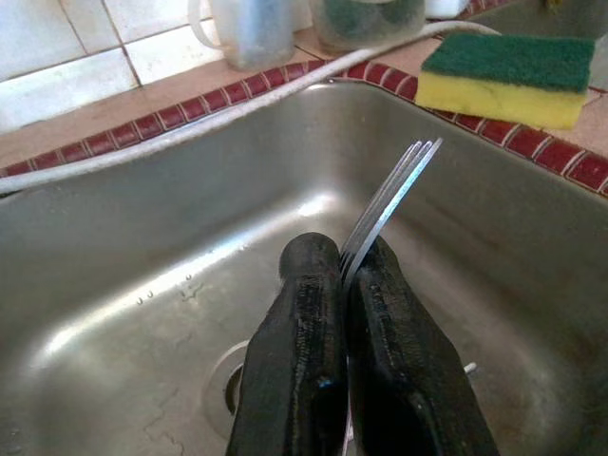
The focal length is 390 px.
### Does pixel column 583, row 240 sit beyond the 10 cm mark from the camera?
Yes.

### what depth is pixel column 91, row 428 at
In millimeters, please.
303 mm.

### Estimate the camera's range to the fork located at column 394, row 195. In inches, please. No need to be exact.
3 in.

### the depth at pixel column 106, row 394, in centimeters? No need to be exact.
32 cm.

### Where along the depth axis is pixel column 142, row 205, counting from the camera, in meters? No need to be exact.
0.32 m.

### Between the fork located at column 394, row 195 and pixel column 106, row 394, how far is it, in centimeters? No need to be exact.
33 cm.

